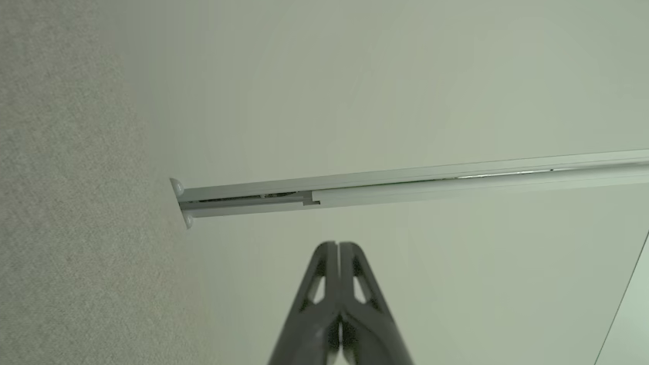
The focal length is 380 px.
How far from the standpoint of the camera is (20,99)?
0.212 meters

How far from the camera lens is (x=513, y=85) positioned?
2.325ft

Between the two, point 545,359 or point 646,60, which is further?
point 545,359

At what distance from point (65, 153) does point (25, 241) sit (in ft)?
0.218

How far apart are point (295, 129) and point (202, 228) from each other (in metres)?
0.296

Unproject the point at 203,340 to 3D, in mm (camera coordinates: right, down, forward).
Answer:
(-138, 181, 421)

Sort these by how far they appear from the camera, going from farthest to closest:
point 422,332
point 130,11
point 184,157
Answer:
1. point 422,332
2. point 184,157
3. point 130,11

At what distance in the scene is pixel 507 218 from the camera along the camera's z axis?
0.814 meters

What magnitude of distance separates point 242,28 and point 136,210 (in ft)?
1.431

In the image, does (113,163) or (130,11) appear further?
(130,11)

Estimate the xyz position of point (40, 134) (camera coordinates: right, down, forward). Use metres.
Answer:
(-0.161, -0.027, 0.223)

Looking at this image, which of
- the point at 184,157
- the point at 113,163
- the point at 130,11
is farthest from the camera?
the point at 184,157

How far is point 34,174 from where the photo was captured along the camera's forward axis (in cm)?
21.2

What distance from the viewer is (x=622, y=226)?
83.1cm

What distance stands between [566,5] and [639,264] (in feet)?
2.203

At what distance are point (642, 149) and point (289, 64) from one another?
0.755m

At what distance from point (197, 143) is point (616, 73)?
815mm

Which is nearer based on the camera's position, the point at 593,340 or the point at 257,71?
the point at 257,71

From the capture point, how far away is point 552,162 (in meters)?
0.767

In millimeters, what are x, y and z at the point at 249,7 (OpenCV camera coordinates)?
(-118, -281, 644)

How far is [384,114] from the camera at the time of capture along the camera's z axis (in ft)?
2.379

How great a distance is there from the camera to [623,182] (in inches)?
30.92

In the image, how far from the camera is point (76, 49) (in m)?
0.276
